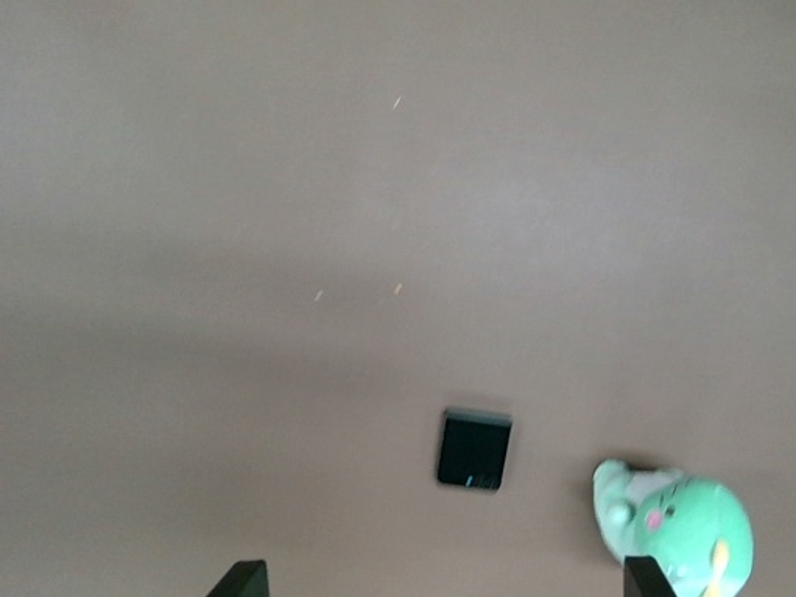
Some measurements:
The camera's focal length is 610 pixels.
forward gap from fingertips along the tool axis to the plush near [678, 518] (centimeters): 34
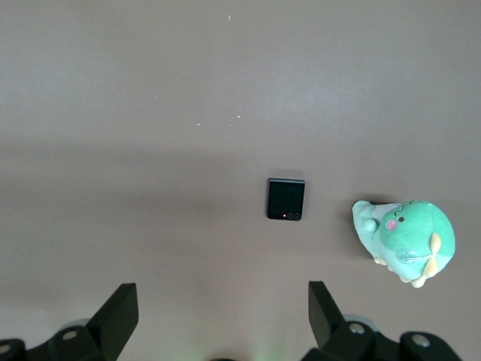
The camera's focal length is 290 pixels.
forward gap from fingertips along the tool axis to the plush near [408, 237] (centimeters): 26
